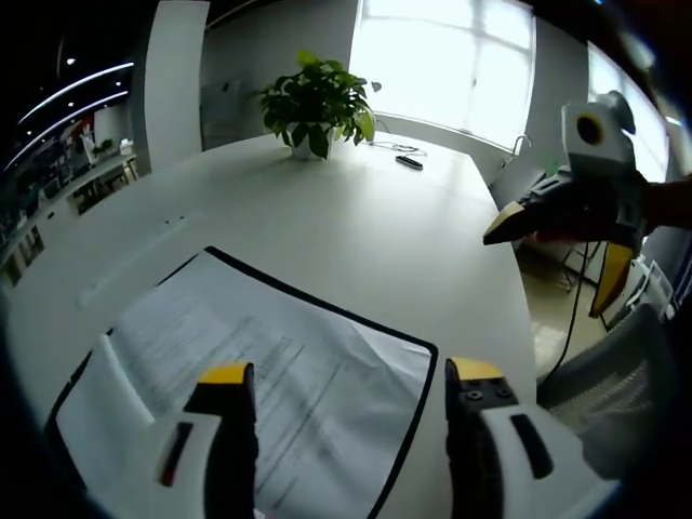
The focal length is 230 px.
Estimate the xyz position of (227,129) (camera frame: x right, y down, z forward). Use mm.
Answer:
(-1647, -1776, 2416)

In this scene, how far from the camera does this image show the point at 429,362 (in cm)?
18.4

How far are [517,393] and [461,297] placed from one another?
0.14m

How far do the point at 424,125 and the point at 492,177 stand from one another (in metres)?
0.81

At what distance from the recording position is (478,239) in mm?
375

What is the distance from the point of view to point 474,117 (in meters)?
1.57

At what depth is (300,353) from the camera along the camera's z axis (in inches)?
6.90

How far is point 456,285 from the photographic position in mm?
271

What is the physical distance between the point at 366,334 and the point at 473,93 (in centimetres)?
230.2

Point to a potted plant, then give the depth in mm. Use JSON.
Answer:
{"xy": [316, 103], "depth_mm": 518}

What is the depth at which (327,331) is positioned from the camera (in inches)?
7.64

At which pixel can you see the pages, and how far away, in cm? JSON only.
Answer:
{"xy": [304, 369], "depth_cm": 16.4}

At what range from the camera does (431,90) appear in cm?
158.0

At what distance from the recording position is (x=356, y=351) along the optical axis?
0.586 feet

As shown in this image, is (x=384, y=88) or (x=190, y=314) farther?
(x=384, y=88)

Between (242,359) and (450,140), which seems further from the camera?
(450,140)

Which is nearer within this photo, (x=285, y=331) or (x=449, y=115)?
(x=285, y=331)

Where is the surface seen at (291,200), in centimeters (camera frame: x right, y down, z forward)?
(-10.9, -11.3, 41.7)

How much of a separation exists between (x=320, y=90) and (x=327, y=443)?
2.357ft
